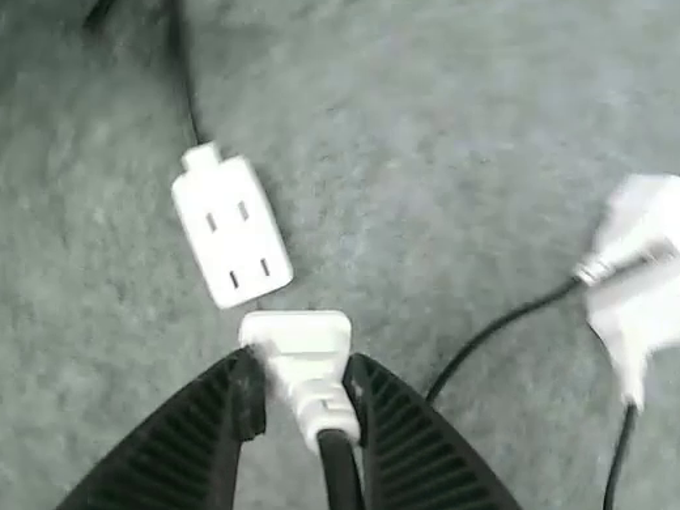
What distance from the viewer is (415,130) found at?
0.242 meters

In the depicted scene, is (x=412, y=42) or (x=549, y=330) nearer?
(x=412, y=42)

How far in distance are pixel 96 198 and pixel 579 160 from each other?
0.202 metres

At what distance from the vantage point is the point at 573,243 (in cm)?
27.0

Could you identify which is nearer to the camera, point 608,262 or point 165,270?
point 165,270

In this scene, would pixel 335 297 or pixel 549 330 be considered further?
pixel 549 330

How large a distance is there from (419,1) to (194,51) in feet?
0.296

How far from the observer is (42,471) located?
22.1 cm

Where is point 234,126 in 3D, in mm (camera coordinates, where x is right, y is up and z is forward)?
(-39, 48, 222)

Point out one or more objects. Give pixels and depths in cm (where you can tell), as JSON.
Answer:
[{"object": "plug", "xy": [296, 340]}, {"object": "socket", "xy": [233, 241], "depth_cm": 21.5}]

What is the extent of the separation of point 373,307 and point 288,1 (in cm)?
12.3

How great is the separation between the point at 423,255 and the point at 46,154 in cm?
14.8

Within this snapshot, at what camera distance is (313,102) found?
22.9 centimetres

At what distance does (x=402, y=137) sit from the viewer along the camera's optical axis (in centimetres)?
24.1

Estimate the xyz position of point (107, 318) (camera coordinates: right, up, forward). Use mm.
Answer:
(-86, -24, 219)

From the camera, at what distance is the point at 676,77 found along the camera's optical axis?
0.274 m

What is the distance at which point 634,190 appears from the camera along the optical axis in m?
0.264

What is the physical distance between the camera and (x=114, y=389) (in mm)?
223
